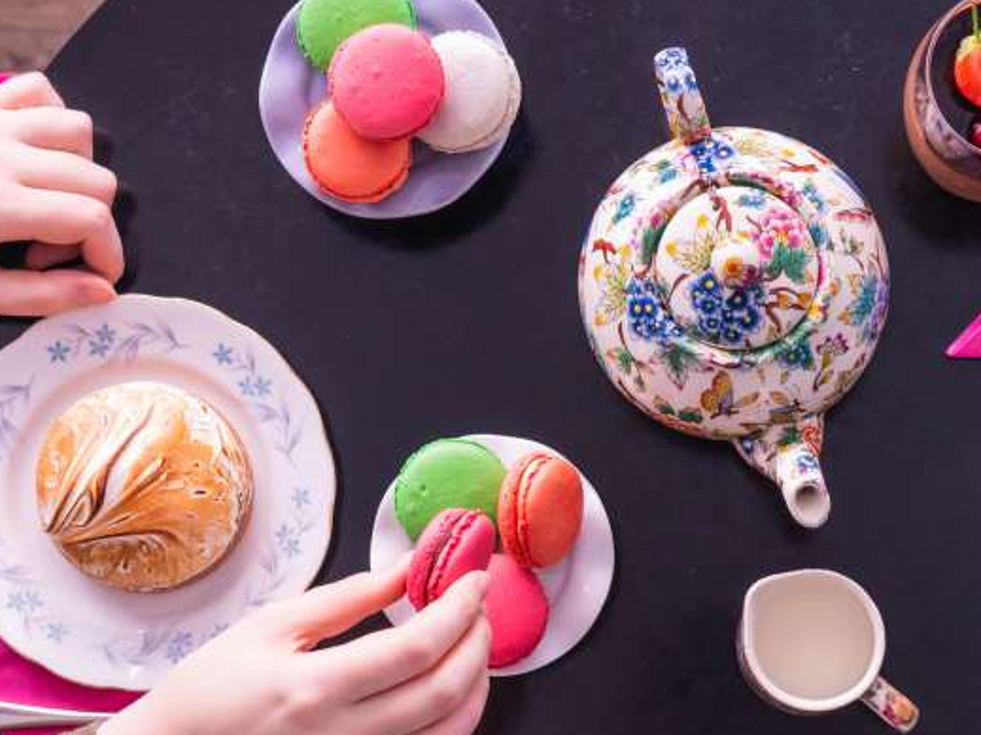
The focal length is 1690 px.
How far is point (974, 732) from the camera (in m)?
0.712
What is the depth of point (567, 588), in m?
0.696
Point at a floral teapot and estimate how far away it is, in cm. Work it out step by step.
Position in the image: (734, 288)
Edges: (666, 50), (809, 526)
Apparent span = √((809 − 666)² + (526 − 50)²) = 497 px
Real span ≈ 18.5 cm
Depth = focal length × real span ÷ apparent span = 1690 × 18.5 ÷ 497 = 62.9 cm
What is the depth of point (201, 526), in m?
0.678
